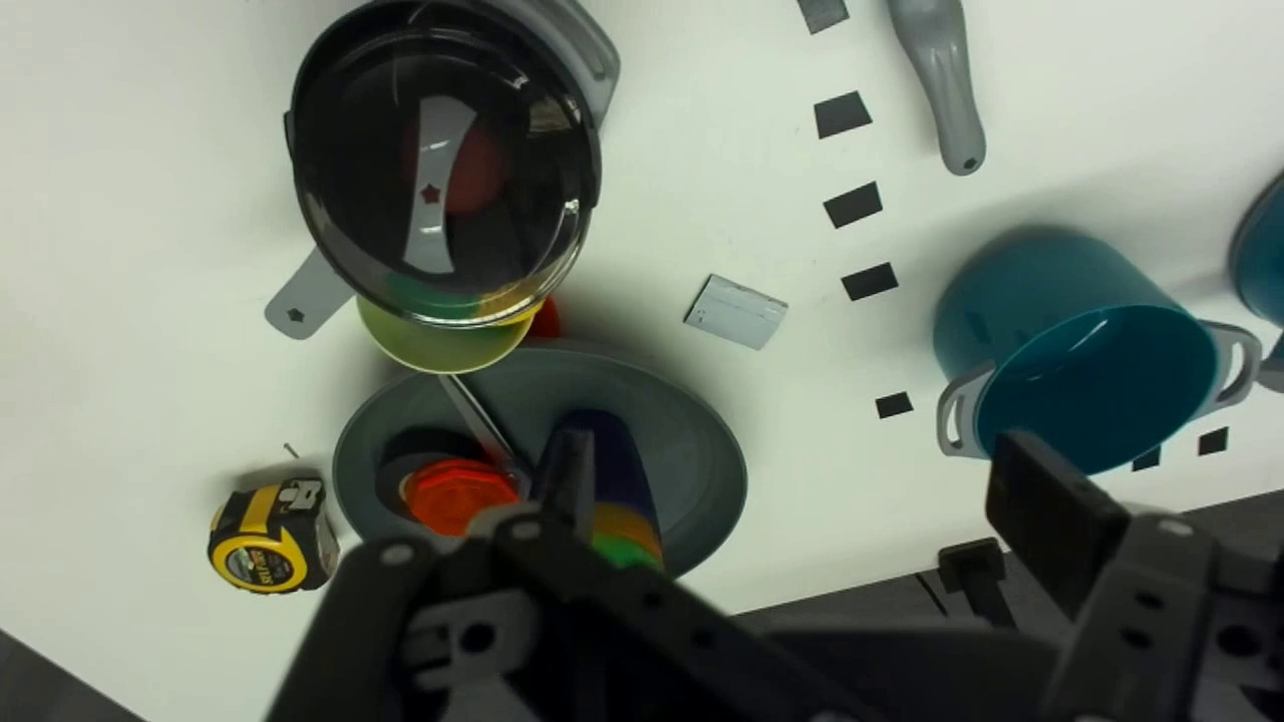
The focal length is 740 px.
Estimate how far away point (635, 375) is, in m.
0.43
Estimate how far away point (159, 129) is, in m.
0.35
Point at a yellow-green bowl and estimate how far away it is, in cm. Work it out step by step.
Position in the image: (436, 351)
Edges: (370, 334), (521, 340)
Size in pixels = √((521 − 370)² + (340 − 334)²) = 151 px
Real size ≈ 6.9 cm
Distance = focal length × real size / size in pixels = 740 × 6.9 / 151 = 33.8 cm
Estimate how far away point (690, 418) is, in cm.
45.0
